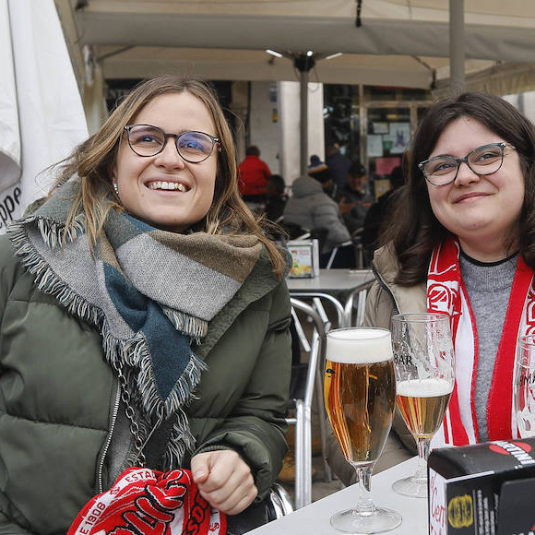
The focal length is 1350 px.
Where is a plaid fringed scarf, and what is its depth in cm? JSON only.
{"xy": [140, 305], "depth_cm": 172.8}
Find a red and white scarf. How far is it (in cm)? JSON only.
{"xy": [518, 322], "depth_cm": 189.6}
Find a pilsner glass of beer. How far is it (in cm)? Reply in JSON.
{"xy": [362, 414], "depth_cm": 136.4}
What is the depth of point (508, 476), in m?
1.113
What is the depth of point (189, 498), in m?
1.609
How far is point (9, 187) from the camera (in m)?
2.408
